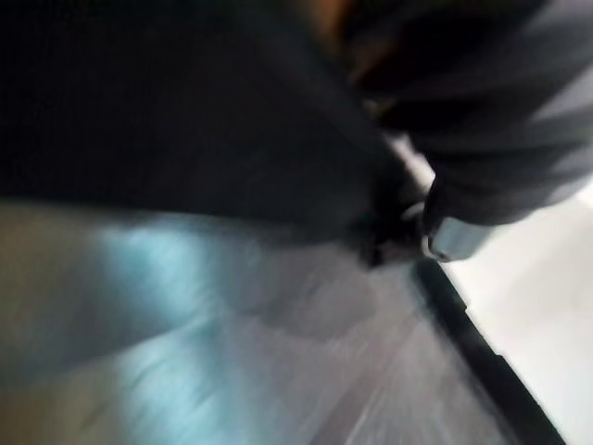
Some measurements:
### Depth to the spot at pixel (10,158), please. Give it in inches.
2.8

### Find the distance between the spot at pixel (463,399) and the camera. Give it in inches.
4.7

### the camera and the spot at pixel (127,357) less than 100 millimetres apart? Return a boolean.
true

